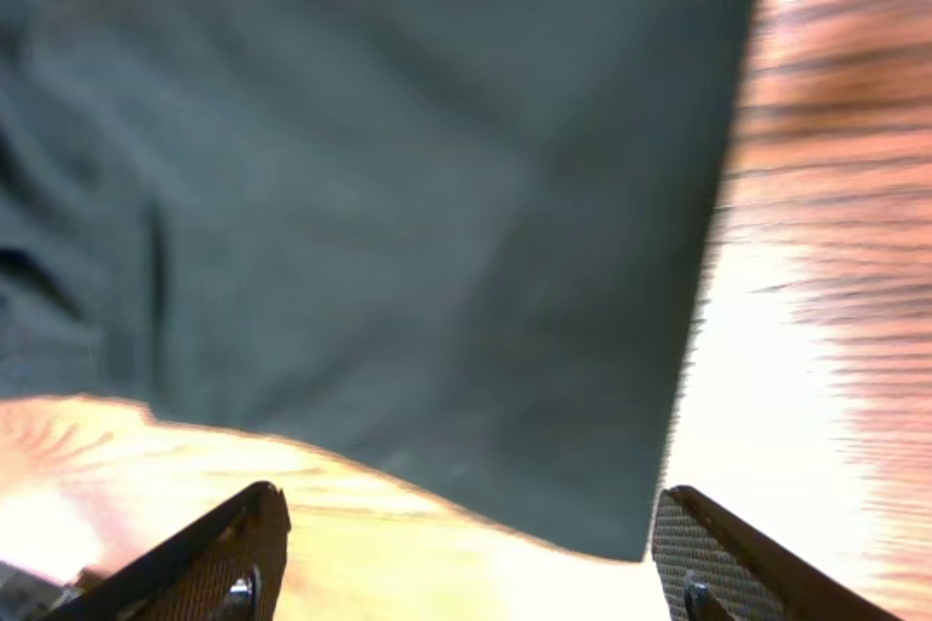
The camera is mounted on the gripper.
(1) In the camera's picture, would you move the gripper up or down to point at the grey garment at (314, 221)?
Solution: up
(2) Distance the end effector must still advance to draw level with the grey garment? I need it in centimeters. No need to be exact. Just the number.
Solution: 9
(3) is the gripper right of the grey garment
Solution: Yes.
